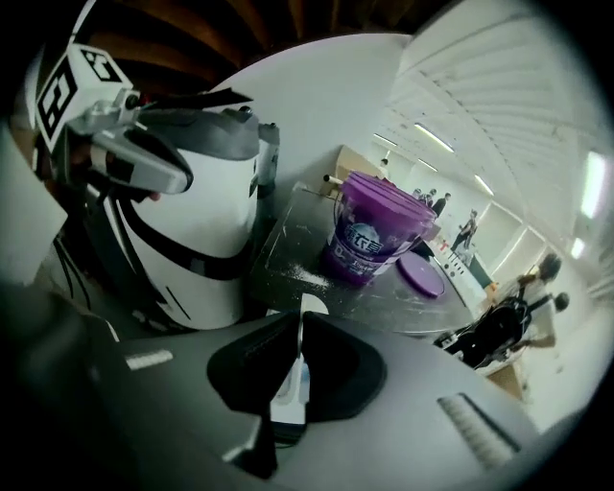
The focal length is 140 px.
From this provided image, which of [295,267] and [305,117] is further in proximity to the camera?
[305,117]

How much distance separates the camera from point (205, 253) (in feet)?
1.170

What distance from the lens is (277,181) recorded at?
145.6 centimetres

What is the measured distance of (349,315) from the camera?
0.196m

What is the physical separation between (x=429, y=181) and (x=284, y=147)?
555.2 cm

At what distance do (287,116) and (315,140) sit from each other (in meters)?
0.340

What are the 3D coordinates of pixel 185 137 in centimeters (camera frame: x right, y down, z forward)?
(-22.6, -19.6, 19.4)

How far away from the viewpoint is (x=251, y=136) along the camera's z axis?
361 millimetres

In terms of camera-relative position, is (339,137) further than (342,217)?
Yes

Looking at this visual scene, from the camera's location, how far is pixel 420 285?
0.926 feet

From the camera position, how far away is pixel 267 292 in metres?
0.193

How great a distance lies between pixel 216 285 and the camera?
42.2 cm

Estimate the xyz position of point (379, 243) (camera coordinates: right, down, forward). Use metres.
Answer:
(0.109, 0.004, 0.197)

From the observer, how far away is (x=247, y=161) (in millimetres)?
364

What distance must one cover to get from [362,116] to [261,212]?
4.151 ft

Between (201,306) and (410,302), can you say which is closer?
(410,302)

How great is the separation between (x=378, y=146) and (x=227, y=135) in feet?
19.684

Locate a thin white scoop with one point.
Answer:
(287,389)
